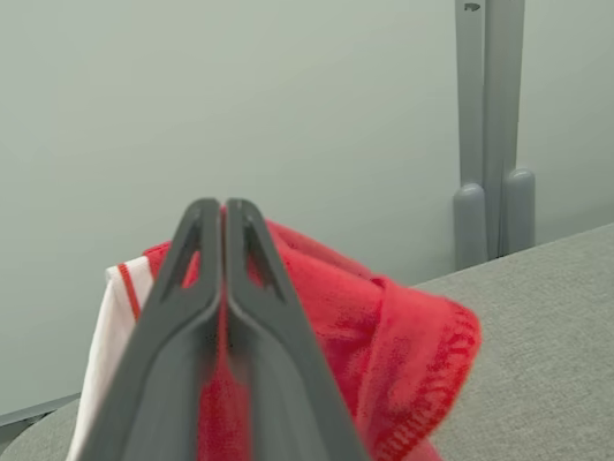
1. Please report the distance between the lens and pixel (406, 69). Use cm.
Approximately 64.5 centimeters.
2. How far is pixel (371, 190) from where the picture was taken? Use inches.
Around 28.5 inches.
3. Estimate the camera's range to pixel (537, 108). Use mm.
About 727 millimeters from the camera.
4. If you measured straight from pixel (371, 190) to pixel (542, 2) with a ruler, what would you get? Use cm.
Straight line: 27.8 centimeters.
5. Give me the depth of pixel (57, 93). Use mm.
Estimated at 546 millimeters.
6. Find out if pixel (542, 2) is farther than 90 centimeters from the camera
nope
